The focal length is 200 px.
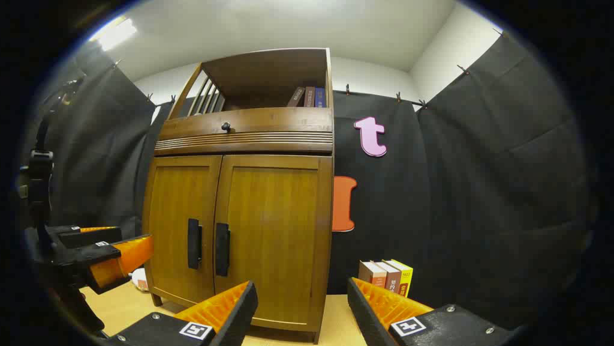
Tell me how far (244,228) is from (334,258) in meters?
0.67

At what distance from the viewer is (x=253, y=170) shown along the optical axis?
0.47 m

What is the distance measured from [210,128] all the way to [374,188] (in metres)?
0.89

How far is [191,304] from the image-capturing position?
13.96 inches

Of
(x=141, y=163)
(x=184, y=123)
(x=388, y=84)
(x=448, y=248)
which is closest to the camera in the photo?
(x=184, y=123)

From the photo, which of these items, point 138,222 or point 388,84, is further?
point 388,84

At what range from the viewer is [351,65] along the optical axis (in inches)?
72.07

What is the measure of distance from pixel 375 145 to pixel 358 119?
0.778 feet

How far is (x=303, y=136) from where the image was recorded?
494 millimetres

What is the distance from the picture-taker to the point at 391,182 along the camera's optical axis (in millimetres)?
1049

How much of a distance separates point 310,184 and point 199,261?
1.202 ft

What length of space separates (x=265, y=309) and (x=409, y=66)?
282.3cm

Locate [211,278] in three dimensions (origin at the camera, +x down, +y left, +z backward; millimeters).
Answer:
(308, 252, -386)

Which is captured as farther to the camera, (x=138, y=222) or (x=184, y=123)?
(x=138, y=222)

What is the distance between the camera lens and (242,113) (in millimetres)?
535

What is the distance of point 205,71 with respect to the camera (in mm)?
758

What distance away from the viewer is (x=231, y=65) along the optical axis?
0.74 metres

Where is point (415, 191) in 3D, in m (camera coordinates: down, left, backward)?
(0.109, -0.660, -1.026)

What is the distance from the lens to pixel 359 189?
1037mm

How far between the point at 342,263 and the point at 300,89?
101.3 cm

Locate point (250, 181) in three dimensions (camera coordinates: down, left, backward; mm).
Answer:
(23, 141, -464)

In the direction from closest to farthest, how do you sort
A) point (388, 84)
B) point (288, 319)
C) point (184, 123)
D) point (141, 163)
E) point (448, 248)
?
point (288, 319)
point (184, 123)
point (448, 248)
point (141, 163)
point (388, 84)

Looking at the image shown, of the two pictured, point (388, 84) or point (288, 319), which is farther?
point (388, 84)
